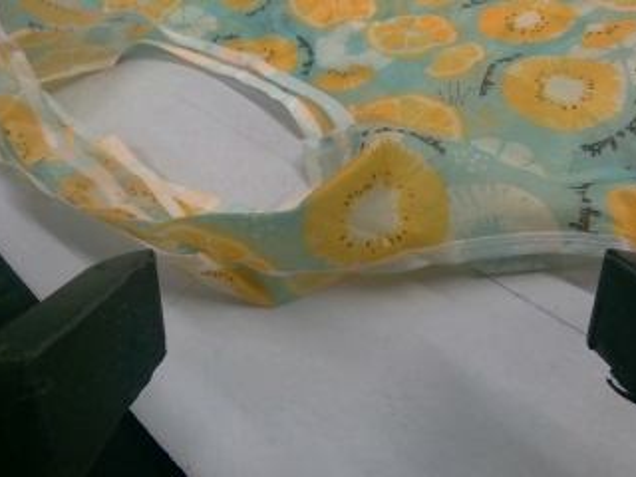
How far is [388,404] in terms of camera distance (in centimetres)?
13.1

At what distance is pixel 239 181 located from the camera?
7.46 inches

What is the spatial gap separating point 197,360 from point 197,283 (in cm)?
3.0

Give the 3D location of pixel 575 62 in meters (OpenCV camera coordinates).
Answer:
(0.112, -0.076, 0.182)

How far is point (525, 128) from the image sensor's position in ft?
0.564

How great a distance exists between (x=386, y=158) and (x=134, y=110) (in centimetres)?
15.8

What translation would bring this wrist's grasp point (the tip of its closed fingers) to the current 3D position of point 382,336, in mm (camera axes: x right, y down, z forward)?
(8, 26, 30)

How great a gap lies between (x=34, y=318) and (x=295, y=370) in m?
0.090

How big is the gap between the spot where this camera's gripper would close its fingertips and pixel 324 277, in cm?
3.6

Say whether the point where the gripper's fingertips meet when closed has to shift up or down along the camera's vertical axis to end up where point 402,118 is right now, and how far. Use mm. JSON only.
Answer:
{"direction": "up", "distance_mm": 60}

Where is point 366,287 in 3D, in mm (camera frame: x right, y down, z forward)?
(17, 17, 152)

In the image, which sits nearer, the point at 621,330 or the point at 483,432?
the point at 621,330

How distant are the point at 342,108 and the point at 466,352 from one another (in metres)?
0.123

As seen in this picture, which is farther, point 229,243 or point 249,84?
point 249,84

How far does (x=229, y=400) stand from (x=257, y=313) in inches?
1.18

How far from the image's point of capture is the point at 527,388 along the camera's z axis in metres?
0.127

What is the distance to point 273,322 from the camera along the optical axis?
0.150 meters

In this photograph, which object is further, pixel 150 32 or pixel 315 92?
pixel 150 32

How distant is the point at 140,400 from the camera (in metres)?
0.142

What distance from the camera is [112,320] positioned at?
7.3 cm

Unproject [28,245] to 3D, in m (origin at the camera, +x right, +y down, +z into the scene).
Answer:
(-0.122, 0.003, 0.187)

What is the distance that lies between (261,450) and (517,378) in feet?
0.264

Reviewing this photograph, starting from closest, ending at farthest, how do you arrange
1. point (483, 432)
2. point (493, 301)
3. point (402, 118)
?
point (483, 432), point (493, 301), point (402, 118)

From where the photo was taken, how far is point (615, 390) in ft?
0.399

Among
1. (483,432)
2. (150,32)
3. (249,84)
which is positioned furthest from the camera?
(150,32)

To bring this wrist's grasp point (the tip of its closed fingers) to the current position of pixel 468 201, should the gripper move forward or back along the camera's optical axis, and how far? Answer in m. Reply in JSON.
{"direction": "forward", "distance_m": 0.021}

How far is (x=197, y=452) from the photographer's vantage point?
5.18 inches
